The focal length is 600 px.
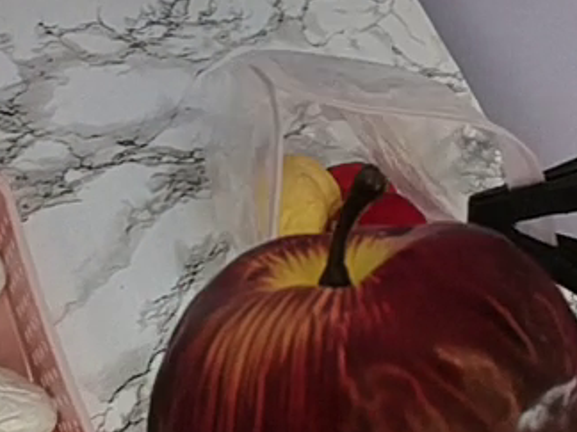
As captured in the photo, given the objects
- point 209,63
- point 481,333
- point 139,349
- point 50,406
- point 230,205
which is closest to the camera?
point 481,333

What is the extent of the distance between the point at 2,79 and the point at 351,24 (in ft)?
1.22

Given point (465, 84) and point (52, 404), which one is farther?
point (465, 84)

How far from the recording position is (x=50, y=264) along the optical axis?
1.287 ft

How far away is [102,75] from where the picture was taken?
459 millimetres

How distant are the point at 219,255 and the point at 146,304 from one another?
0.07 m

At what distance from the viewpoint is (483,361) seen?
0.206ft

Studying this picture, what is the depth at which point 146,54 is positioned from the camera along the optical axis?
486mm

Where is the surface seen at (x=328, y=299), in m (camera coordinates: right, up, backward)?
(0.005, -0.010, -0.071)

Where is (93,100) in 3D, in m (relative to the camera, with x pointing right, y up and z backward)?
(-0.154, 0.087, -0.448)

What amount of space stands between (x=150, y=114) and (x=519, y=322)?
43.6 cm

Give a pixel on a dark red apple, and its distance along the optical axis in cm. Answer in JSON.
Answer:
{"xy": [378, 408], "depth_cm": 6.1}

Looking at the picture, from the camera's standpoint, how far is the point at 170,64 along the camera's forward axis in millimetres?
493

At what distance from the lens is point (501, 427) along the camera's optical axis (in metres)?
0.06

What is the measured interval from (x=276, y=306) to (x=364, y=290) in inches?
0.42

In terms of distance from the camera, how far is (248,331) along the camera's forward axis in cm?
7.1

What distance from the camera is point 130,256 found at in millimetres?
422

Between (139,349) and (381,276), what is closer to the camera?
(381,276)
